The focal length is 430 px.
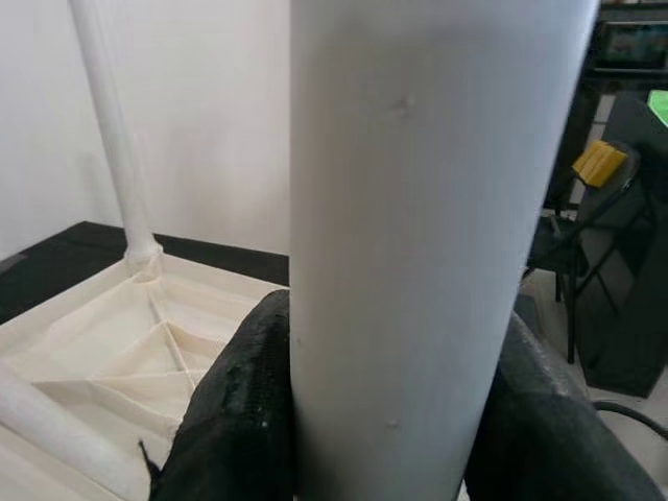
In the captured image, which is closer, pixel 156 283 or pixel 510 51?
pixel 510 51

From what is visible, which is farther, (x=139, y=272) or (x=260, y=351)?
(x=139, y=272)

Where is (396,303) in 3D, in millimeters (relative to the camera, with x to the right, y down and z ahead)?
(7, 7, 53)

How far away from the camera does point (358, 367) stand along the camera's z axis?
0.056 meters

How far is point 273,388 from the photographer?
0.061 meters

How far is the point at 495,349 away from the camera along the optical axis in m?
0.058

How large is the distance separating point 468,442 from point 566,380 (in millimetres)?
17

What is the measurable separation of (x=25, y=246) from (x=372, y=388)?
83.4 cm

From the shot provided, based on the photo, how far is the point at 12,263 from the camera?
0.679 meters

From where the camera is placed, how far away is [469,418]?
0.198 feet

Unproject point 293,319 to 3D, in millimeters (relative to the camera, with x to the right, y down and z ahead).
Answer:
(-6, 10, 61)

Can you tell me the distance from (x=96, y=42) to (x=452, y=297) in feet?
1.819

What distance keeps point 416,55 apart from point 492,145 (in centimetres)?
1.4

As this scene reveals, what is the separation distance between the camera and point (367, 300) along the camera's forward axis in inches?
2.09

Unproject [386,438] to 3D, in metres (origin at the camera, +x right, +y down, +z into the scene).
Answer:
(0.007, 0.027, 0.059)

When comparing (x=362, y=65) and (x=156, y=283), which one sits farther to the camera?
(x=156, y=283)

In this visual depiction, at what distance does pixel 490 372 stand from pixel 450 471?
0.055 feet

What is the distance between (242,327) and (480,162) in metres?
0.047

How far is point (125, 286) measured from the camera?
0.559 metres

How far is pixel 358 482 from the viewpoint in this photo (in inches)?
2.46

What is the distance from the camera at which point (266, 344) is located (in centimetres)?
6.7
